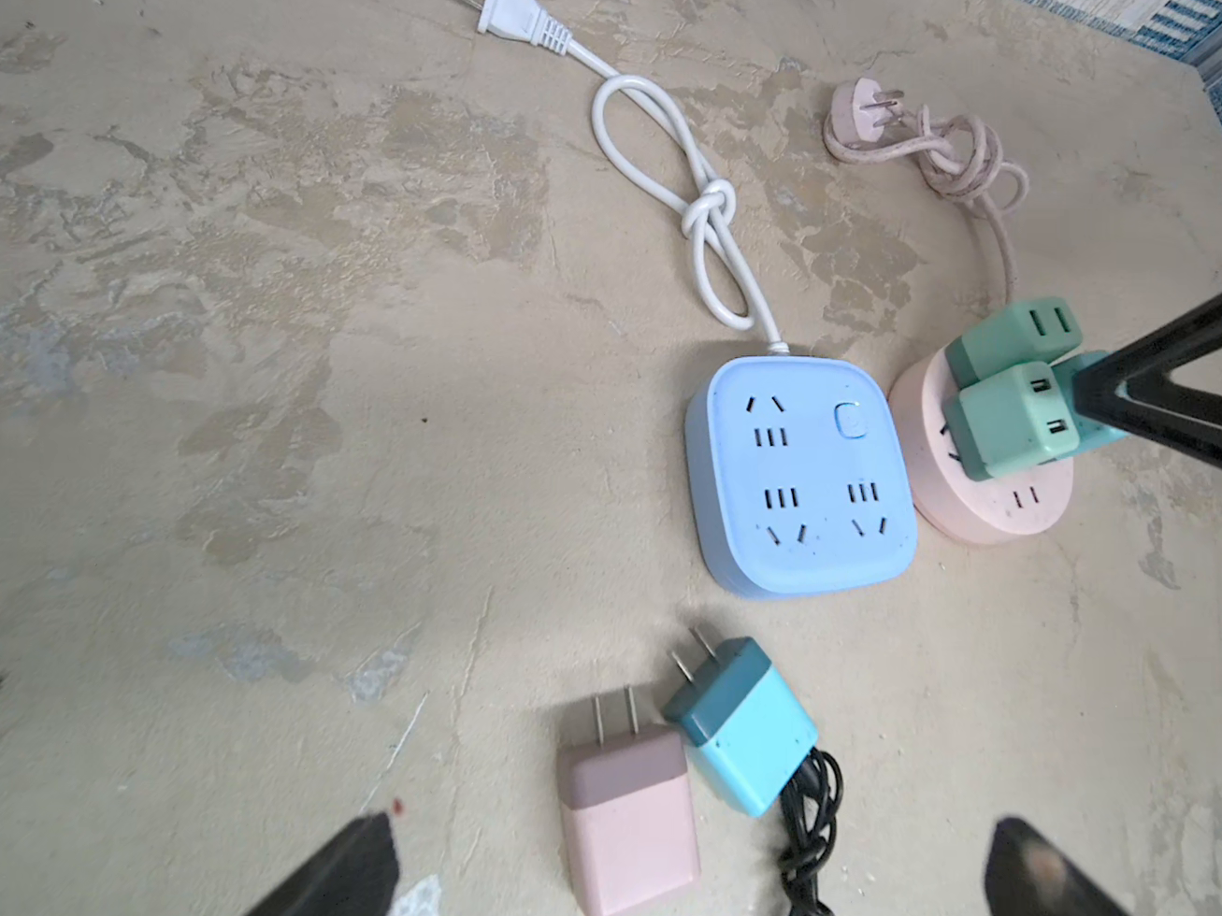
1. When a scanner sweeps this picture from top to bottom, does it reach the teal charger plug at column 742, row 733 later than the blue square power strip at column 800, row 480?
Yes.
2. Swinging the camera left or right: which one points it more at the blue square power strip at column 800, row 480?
Right.
